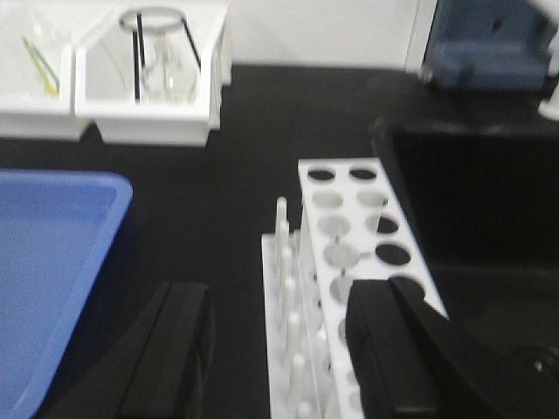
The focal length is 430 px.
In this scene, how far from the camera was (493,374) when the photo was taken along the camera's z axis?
0.071m

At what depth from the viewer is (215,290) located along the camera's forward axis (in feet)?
1.227

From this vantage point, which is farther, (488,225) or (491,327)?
(488,225)

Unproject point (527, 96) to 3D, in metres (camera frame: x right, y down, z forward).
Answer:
(0.371, -0.153, 0.652)

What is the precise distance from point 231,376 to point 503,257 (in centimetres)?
50.0

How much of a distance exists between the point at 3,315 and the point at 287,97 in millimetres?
453

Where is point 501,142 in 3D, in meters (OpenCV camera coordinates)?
(0.296, -0.074, 0.581)

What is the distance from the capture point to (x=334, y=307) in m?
0.248

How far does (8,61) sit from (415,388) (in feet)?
2.227

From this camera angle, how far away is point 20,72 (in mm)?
604

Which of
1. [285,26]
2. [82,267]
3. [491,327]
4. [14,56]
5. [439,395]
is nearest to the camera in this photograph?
[439,395]

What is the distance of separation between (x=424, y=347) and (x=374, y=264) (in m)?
0.193

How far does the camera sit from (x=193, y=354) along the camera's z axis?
0.091 meters

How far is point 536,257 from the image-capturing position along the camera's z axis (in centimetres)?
64.9

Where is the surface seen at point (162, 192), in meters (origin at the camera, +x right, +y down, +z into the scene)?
(-0.128, -0.006, 0.473)

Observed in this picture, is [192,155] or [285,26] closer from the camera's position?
[192,155]

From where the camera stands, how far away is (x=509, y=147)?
0.585 metres

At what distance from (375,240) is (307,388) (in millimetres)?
113

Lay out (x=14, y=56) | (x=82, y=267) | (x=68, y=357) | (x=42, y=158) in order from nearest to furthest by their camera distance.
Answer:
(x=68, y=357) < (x=82, y=267) < (x=42, y=158) < (x=14, y=56)

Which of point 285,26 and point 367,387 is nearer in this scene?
point 367,387

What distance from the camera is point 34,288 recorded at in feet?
1.215

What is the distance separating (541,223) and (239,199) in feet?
1.589

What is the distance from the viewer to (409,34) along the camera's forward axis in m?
0.706
